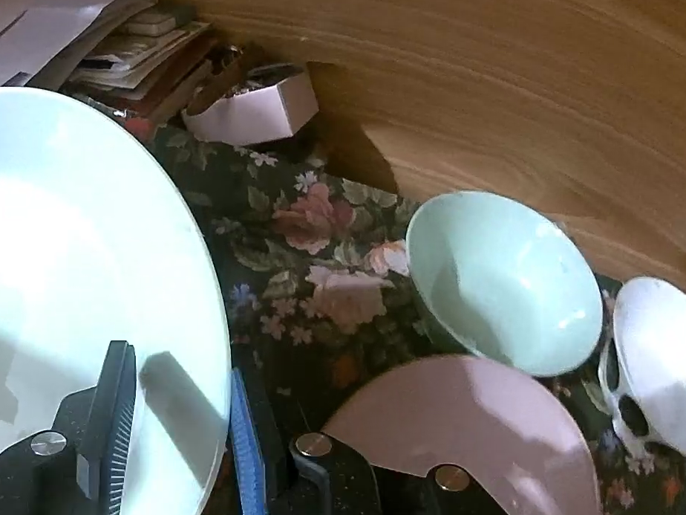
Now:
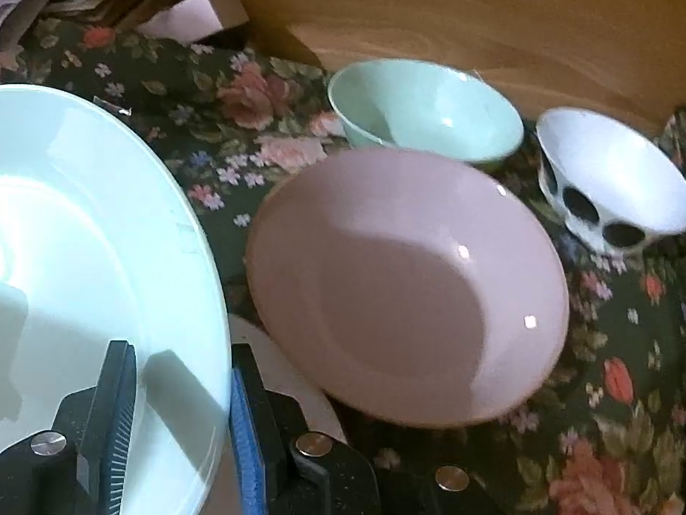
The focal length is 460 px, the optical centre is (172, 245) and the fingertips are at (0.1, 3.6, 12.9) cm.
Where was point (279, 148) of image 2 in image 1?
[334, 294]
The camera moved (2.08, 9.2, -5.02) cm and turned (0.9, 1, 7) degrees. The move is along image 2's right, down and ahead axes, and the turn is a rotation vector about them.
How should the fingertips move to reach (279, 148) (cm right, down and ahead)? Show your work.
Same point in image 1: (334, 294)
Lens distortion: small
With the camera's turn undone = (334, 294) rotated by (-0.9, -1, -7) degrees = (330, 281)
Parallax in y = 281 - 148 = 133 px
Pixels from centre = 281 - 245 = 36 px
Depth = (focal length * move down - pixels from centre * move ahead) / parallax = (460 * 9.2 - 36 * (-5.02)) / 133 = (4232 - (-180.72)) / 133 = 4412.72 / 133 = 33.2 cm
Right of the camera: about 8.0 cm
Down from the camera: about -7.2 cm
From the fingertips = (right, down, depth) - fingertips = (8.0, -7.2, 33.2) - (0.1, 3.6, 12.9) = (7.9, -10.8, 20.3) cm
Between the fingers? no
